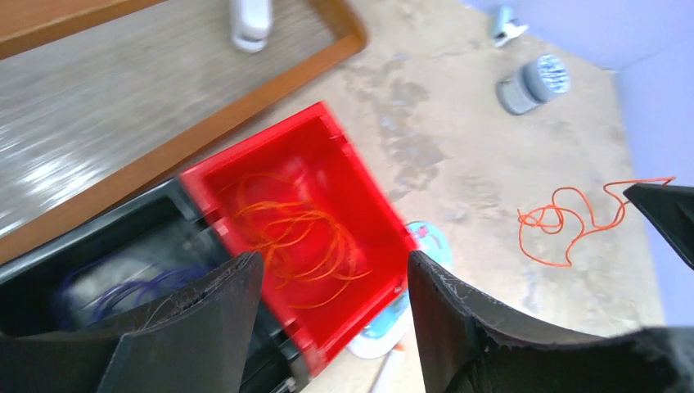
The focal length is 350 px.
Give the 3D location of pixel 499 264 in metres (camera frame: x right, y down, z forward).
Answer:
(0.192, 0.084, 0.457)

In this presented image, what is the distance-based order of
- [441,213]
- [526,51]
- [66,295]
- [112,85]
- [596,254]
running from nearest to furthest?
1. [66,295]
2. [112,85]
3. [441,213]
4. [596,254]
5. [526,51]

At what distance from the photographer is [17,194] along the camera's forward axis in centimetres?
25.0

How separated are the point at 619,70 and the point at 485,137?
49.5 centimetres

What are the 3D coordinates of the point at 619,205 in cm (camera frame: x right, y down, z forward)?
(48.5, 0.9, 63.0)

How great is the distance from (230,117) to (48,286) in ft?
0.588

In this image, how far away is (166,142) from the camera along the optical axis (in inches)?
11.18

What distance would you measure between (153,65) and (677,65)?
34.93 inches

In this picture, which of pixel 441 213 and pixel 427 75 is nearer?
pixel 441 213

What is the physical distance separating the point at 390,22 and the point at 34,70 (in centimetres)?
38.0

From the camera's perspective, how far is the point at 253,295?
0.133 m

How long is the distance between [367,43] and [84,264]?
1.112ft

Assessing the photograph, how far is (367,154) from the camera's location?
400mm

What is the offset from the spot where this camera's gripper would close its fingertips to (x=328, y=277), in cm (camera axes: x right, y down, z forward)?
(-1.4, 4.7, 18.2)

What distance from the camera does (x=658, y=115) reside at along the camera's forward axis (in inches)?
26.88

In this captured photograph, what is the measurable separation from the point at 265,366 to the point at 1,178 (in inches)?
9.36

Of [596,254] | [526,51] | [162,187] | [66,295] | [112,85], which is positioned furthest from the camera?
[526,51]

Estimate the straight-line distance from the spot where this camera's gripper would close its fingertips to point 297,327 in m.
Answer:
0.105

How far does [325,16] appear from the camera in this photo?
405 mm

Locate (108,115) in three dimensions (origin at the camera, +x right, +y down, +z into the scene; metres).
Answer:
(-0.201, -0.070, 0.288)

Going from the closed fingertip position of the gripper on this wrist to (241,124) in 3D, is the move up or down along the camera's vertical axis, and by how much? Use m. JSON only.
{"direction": "up", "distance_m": 0.094}

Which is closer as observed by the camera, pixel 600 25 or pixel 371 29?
pixel 371 29

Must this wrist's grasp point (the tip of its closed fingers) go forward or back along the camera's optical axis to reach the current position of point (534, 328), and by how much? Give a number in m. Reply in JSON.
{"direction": "back", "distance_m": 0.079}

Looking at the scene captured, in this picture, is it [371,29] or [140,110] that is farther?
[371,29]

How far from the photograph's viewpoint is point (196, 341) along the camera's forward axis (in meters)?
0.085

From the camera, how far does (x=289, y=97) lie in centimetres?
37.1

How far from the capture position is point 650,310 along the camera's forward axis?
599 mm
